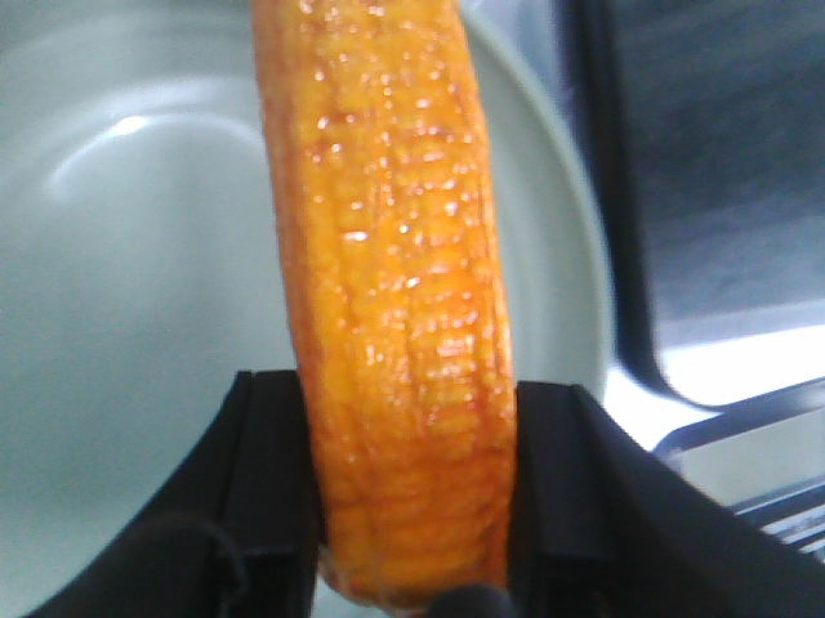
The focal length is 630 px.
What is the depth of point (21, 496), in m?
0.153
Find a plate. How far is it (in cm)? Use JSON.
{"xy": [142, 283], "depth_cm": 16.2}
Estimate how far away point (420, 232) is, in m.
0.089
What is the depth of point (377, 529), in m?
0.089
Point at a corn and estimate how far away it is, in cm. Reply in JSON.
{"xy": [377, 134], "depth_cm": 8.8}
